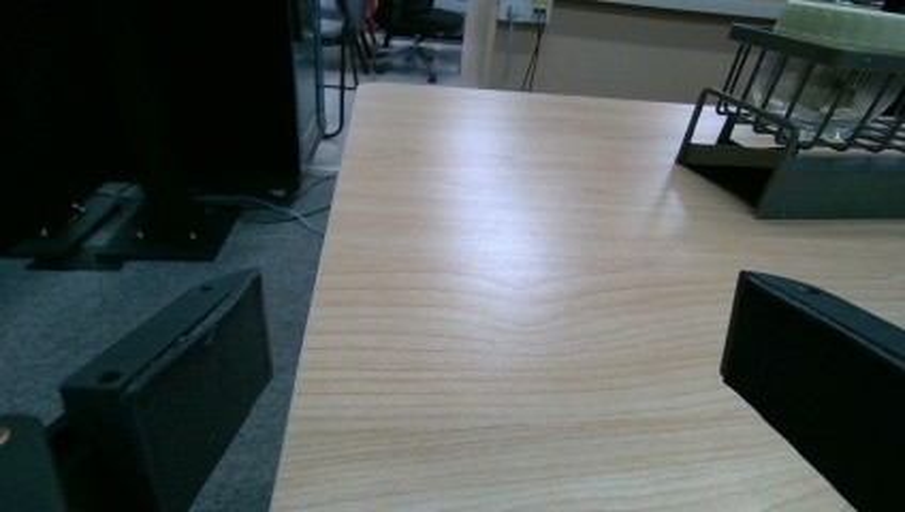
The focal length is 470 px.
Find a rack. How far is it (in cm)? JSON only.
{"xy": [818, 176], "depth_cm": 28.8}
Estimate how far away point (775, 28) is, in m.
0.301
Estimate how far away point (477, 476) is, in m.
0.139
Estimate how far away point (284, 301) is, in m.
1.153
